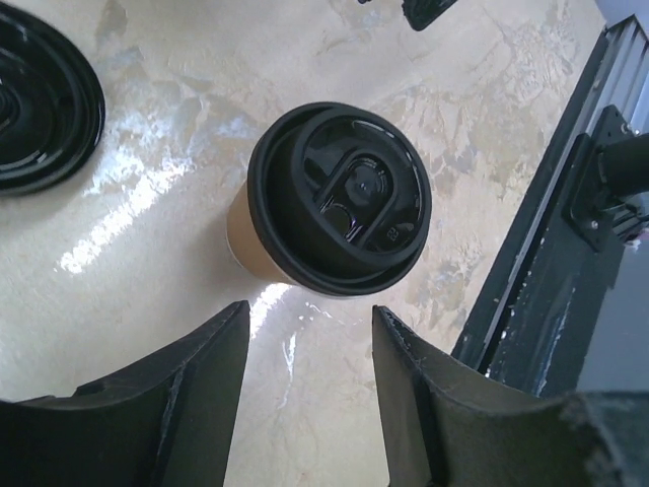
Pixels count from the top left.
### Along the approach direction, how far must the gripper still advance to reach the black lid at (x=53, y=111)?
Approx. 0.092 m.

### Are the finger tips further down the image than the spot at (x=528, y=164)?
Yep.

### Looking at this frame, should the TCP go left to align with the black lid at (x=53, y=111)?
Yep.

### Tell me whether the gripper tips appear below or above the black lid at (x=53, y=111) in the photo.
Below.

